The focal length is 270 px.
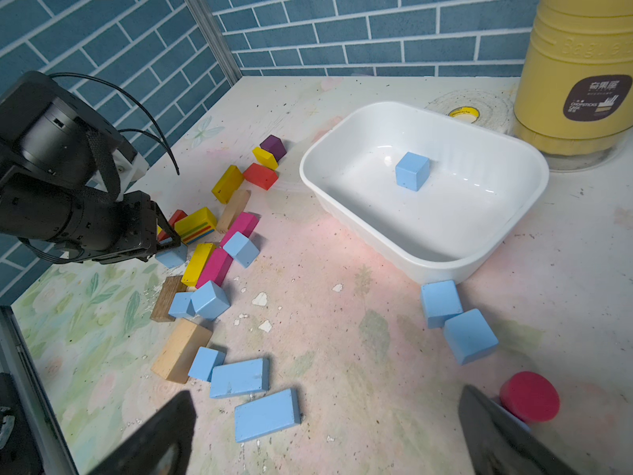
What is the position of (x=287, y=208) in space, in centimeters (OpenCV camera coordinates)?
(-4.5, -4.1, 41.6)

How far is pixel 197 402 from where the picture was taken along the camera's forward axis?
291 millimetres

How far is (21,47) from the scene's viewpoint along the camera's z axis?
483mm

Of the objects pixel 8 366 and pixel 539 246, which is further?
pixel 8 366

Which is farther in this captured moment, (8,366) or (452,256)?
(8,366)

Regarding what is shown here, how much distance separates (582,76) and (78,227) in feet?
1.576

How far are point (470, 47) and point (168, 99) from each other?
0.671 m

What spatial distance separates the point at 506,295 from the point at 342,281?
0.164 m

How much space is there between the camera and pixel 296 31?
1.951 feet

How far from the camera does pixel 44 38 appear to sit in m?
0.501

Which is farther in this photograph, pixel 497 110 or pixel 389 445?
pixel 497 110

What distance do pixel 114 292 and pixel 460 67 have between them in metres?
0.685

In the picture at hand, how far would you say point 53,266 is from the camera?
54.7cm

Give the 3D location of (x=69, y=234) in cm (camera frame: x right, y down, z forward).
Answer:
(-24.1, -0.2, 26.4)

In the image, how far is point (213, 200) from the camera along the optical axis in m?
0.492

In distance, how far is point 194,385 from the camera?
303 mm

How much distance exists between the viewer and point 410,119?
35.3 centimetres

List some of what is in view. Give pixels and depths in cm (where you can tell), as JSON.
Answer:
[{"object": "red disc", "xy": [529, 397], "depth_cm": 18.2}, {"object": "white dish", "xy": [368, 214]}, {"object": "tan block", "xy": [180, 349], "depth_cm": 30.1}, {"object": "small cube", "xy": [205, 361], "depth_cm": 29.9}, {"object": "mat", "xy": [347, 329], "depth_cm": 28.3}]
